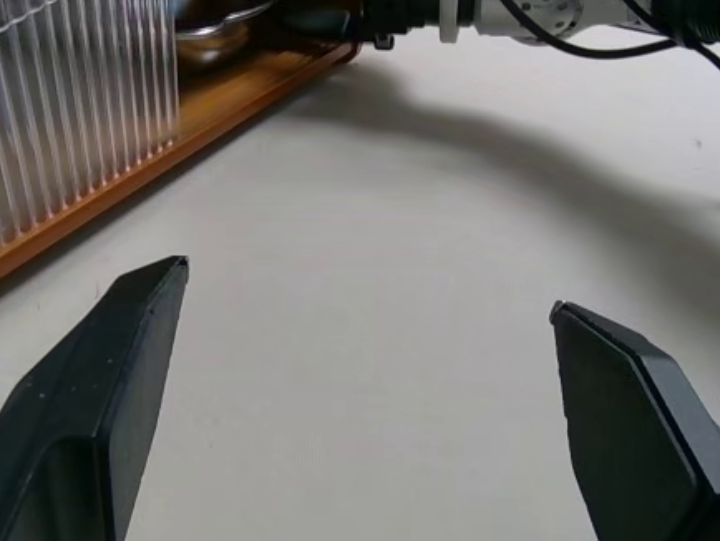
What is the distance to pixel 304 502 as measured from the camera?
20.4 cm

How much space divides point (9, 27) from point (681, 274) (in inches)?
12.06

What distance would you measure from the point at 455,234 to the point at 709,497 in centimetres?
25.9

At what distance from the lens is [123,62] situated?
10.90 inches

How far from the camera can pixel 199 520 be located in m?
0.196

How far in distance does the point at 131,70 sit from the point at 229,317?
120mm

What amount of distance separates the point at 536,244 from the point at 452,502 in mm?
157

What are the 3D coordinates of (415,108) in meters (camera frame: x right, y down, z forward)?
(0.037, -0.109, 0.440)

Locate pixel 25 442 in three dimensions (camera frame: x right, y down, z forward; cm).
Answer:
(-3.4, 1.8, 6.6)

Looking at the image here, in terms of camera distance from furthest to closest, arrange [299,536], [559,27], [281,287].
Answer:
[559,27] > [281,287] > [299,536]

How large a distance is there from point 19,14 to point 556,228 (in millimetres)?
260

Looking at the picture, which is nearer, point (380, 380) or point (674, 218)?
point (380, 380)

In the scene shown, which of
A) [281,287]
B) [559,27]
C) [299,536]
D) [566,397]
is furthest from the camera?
[559,27]

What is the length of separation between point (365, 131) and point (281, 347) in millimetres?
193

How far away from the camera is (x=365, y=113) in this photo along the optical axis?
42.6 centimetres

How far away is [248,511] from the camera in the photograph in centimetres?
19.9

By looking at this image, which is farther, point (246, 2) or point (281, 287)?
point (246, 2)

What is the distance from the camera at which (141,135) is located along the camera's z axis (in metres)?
0.305

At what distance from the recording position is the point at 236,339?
10.06 inches

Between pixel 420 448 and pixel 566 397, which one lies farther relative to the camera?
pixel 420 448

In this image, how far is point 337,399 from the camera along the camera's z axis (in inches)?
9.35

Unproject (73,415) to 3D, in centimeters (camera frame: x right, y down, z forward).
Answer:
(-3.0, 1.5, 6.8)

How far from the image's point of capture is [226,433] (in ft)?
0.724
